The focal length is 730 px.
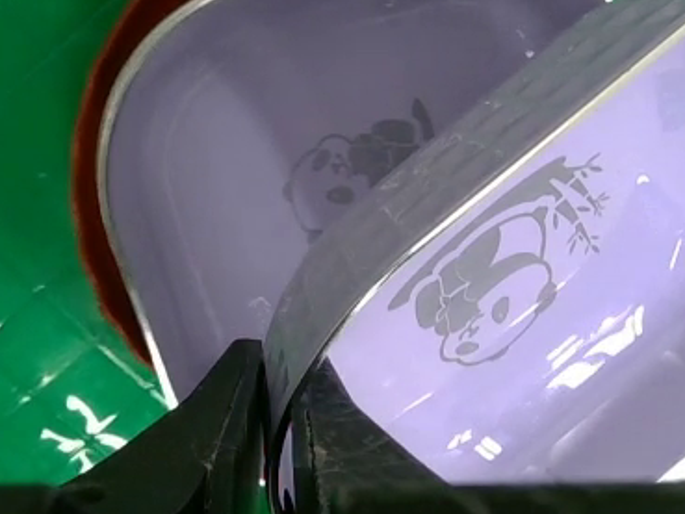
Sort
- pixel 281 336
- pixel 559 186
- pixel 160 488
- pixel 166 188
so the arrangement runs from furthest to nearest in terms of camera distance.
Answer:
pixel 166 188
pixel 559 186
pixel 281 336
pixel 160 488

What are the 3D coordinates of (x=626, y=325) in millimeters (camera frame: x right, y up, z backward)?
(79, -19, -205)

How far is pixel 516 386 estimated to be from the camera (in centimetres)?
20.2

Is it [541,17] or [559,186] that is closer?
[559,186]

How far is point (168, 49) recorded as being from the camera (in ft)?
0.578

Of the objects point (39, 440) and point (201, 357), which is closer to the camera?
point (201, 357)

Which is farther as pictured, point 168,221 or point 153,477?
point 168,221

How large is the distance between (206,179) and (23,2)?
2.81 inches

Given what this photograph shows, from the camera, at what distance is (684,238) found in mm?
196

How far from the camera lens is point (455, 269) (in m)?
0.172

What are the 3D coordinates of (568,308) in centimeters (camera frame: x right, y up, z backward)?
(6.0, -1.4, -19.6)

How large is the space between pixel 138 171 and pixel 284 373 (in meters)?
0.097

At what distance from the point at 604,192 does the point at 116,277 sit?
0.133 m

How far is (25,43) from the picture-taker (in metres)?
0.205

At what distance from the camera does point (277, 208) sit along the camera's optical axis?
21.7cm

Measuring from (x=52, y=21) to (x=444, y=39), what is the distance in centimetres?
11.2

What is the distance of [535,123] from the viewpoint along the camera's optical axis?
0.121 metres

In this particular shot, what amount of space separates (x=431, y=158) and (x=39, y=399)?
0.172 meters

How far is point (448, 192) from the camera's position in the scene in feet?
0.398

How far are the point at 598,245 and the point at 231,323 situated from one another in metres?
0.104

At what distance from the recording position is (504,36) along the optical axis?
0.681ft

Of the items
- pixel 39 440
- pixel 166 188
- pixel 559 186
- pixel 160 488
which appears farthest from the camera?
pixel 39 440

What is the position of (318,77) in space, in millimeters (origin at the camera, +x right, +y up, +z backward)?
(-7, 51, -207)
